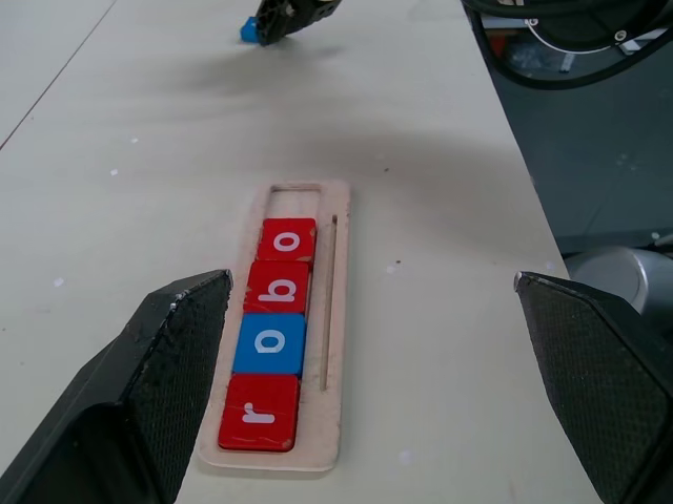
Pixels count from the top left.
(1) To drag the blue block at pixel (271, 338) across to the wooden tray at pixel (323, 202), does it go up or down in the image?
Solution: up
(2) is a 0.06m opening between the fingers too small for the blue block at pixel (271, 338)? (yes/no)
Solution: no
